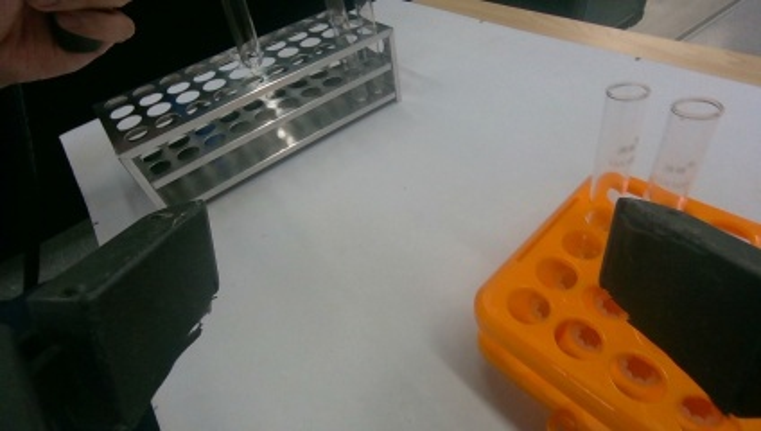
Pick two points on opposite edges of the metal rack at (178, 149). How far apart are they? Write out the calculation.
Physical size ≈ 24.3 cm
Edge pixels: (123, 163), (393, 51)
Size in pixels = sqrt((393 - 123)^2 + (163 - 51)^2) = 292 px
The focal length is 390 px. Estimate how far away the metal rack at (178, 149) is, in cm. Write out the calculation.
Distance from the camera = focal length * physical size / size in pixels = 390 * 24.3 / 292 = 32.5 cm
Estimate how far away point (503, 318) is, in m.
0.17
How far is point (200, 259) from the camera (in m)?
0.08
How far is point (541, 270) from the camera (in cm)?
18.3
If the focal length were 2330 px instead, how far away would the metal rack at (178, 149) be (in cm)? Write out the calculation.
Distance from the camera = focal length * physical size / size in pixels = 2330 * 24.3 / 292 = 193.9 cm
